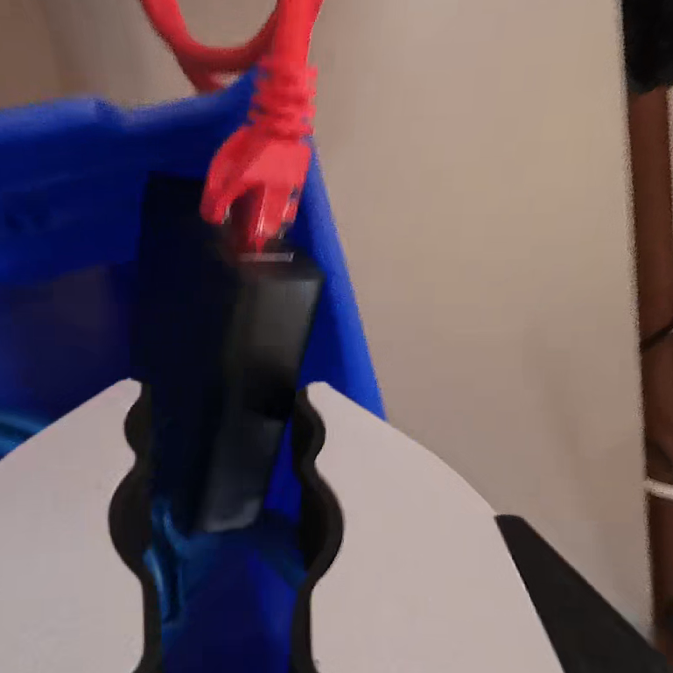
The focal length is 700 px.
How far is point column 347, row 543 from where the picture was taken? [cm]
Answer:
Somewhere near 8.8 cm.
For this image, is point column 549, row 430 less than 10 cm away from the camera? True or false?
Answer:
false
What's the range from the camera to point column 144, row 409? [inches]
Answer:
That's 4.6 in.
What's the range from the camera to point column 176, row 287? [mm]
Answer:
Depth: 139 mm.
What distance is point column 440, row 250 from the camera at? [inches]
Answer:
10.3 in.
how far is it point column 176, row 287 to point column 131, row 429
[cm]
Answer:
I get 3.9 cm.
